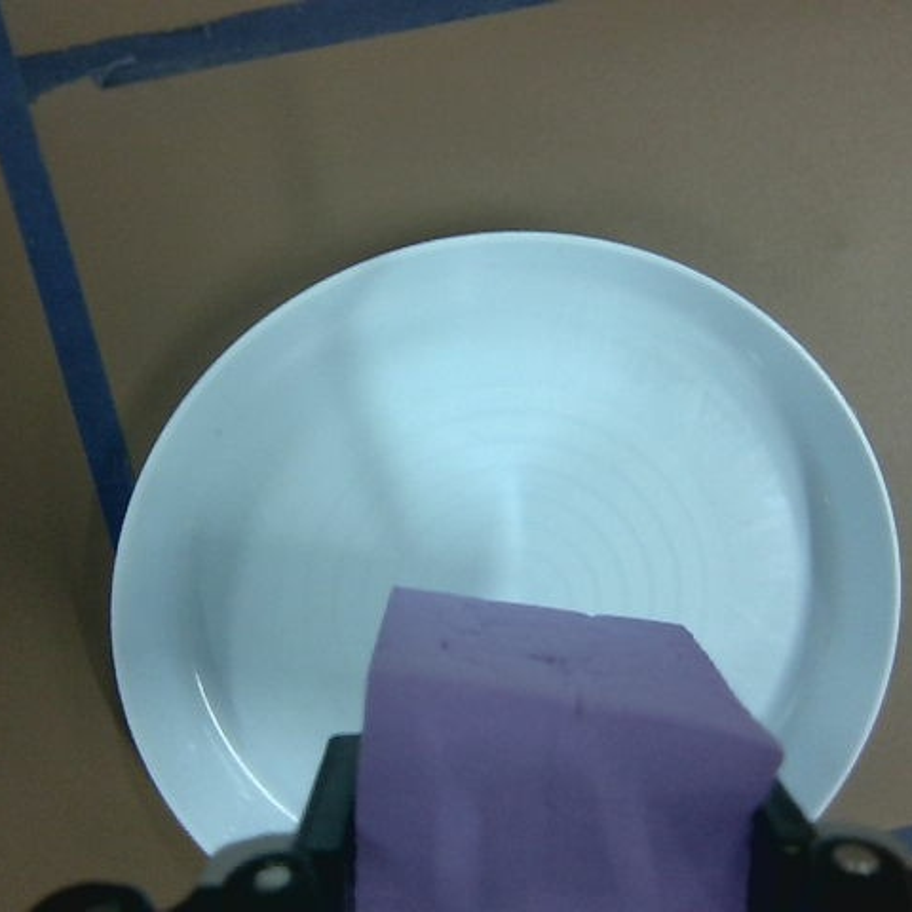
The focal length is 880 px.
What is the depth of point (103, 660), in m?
0.228
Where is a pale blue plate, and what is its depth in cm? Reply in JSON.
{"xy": [504, 540], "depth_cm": 22.6}
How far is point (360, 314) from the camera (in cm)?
20.8
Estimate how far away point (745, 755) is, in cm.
12.5
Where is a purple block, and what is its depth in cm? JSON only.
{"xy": [551, 759], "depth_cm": 12.7}
